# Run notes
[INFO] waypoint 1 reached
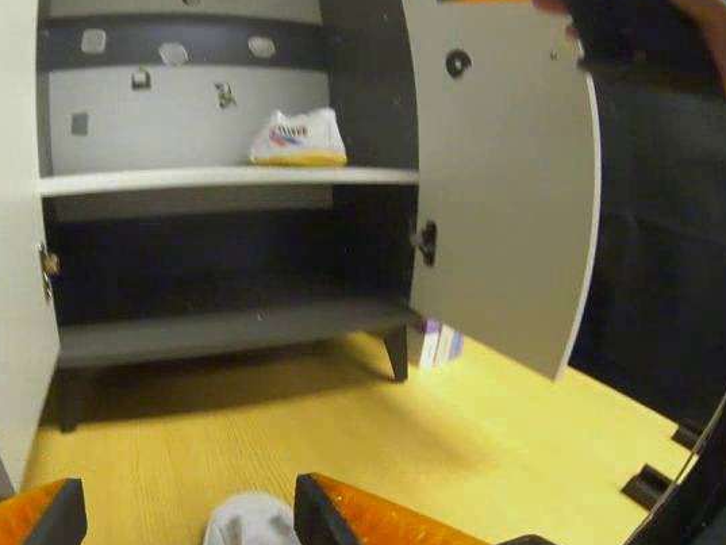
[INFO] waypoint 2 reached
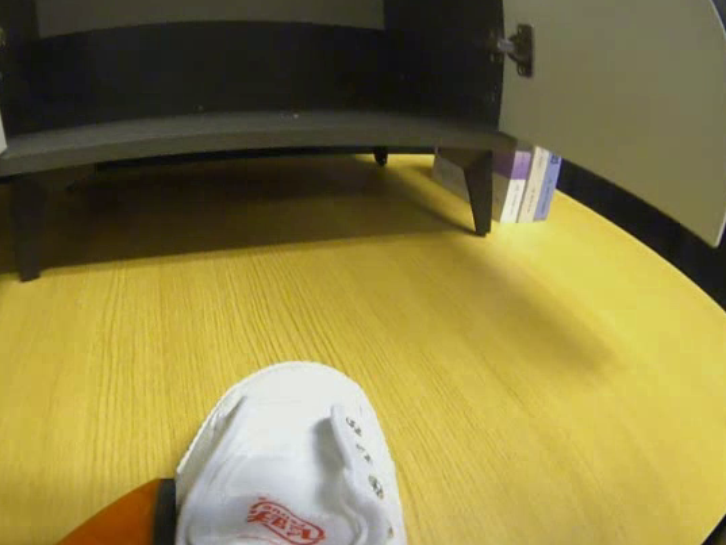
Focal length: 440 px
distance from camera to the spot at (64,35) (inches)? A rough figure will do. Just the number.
14
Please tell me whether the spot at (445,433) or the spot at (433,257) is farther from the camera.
spot at (433,257)
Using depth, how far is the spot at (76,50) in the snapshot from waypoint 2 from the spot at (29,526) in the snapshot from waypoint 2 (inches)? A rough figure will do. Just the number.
22
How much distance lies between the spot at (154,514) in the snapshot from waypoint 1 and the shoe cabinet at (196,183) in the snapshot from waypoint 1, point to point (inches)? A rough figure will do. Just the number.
15
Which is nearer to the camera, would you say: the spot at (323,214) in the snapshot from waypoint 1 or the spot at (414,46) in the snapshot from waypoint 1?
spot at (414,46) in the snapshot from waypoint 1
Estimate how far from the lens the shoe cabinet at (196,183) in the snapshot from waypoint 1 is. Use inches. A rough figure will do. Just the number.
16
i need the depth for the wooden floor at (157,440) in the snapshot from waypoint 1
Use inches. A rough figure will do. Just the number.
17
